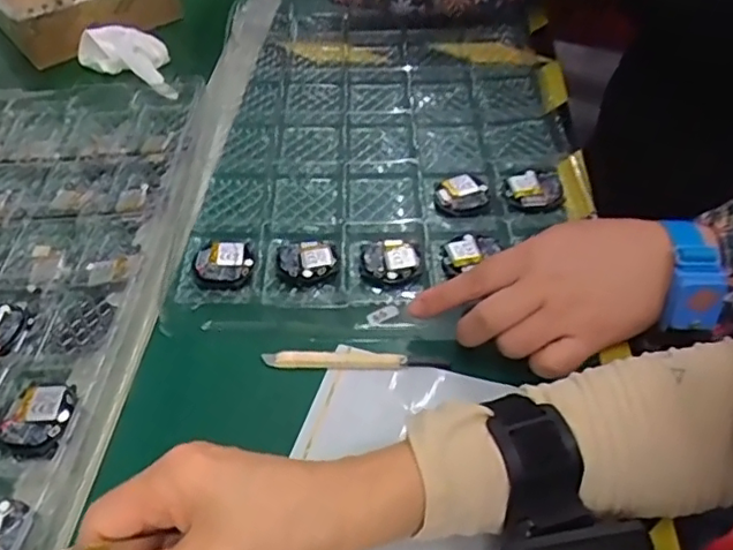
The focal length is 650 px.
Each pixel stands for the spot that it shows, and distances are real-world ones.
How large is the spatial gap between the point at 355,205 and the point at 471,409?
0.789ft

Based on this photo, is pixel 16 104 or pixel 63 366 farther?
pixel 16 104

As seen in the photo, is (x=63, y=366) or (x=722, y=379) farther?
(x=63, y=366)

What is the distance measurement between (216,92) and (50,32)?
0.735ft

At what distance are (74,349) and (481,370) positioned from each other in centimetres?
25.0

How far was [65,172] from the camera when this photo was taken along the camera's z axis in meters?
0.53

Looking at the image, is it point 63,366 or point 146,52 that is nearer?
point 63,366

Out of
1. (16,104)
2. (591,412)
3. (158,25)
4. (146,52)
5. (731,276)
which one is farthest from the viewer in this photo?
(158,25)

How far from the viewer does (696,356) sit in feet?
1.04

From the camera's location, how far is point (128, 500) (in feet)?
0.83

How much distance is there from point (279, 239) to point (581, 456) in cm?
25.8

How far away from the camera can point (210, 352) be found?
417mm

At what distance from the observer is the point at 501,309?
36.6 cm

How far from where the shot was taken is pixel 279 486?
26.1 cm

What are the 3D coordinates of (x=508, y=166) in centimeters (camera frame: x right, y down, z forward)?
(11.3, -8.6, 52.0)

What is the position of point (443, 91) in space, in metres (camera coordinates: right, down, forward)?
(0.072, -0.172, 0.613)

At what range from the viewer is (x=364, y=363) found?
399 millimetres

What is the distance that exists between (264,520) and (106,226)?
305mm

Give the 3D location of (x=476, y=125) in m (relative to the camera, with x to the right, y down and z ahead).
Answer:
(0.095, -0.130, 0.568)

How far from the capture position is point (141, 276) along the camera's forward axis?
17.00 inches

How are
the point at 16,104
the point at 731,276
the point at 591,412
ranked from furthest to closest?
the point at 16,104
the point at 731,276
the point at 591,412

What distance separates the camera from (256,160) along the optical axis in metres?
0.53
